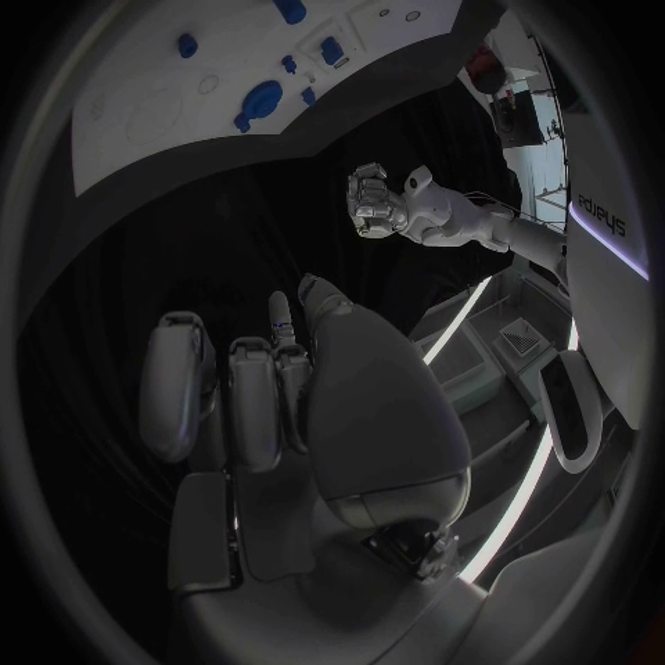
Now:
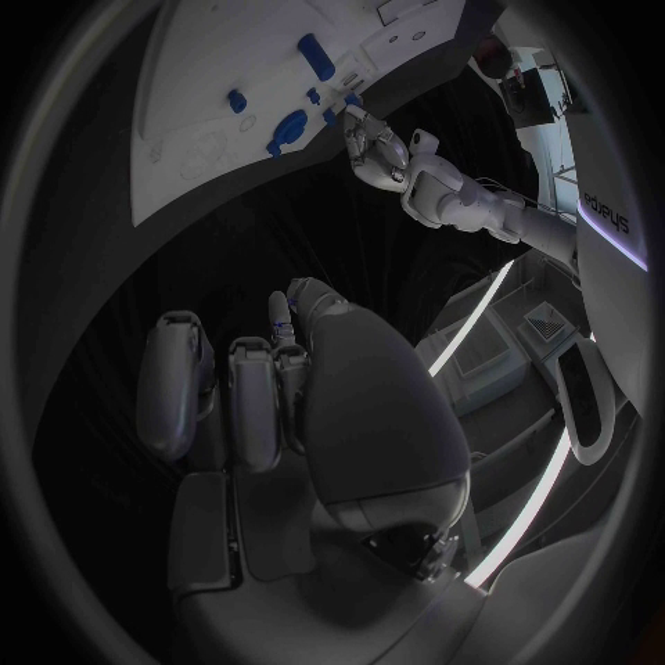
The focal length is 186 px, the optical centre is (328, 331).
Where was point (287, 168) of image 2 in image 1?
[262, 155]
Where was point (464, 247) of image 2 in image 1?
[445, 260]
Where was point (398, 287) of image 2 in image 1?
[375, 295]
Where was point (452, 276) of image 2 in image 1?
[431, 287]
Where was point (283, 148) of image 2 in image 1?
[253, 125]
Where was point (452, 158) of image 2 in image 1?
[438, 174]
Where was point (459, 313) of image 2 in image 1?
[435, 326]
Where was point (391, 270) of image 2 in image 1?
[369, 277]
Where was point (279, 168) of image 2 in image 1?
[252, 153]
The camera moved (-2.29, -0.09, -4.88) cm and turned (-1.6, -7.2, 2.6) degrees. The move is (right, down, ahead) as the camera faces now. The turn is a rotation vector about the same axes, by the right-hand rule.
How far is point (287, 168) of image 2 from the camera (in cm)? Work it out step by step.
In image 1: (262, 155)
Lens distortion: too large to triangulate
Depth by eye ≈ 43.4 cm
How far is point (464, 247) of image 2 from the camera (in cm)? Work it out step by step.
In image 1: (445, 260)
Lens distortion: too large to triangulate
Depth by eye ≈ 104.3 cm
